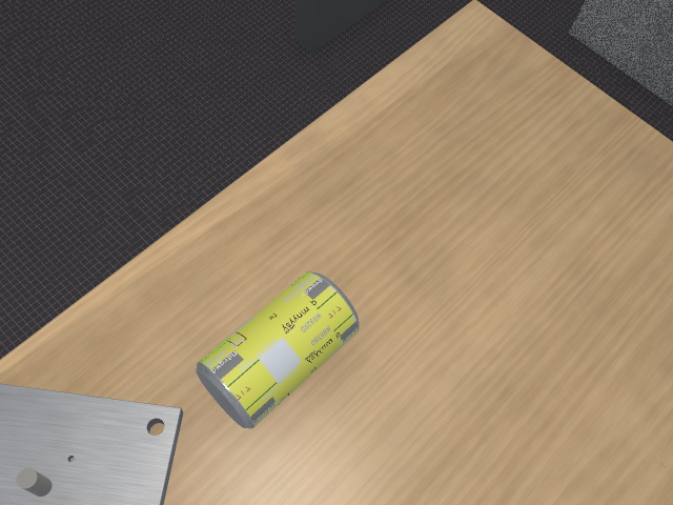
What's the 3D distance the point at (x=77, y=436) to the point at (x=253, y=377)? ~15 cm
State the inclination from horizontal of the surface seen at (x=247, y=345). ~18 deg
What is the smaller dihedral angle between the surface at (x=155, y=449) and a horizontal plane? ~0 deg
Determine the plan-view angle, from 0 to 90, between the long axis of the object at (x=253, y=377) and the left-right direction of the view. ~45 deg
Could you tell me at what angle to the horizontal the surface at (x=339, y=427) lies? ~0 deg
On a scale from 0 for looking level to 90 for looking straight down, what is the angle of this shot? ~62 deg
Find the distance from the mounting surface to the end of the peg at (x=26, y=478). ~4 cm
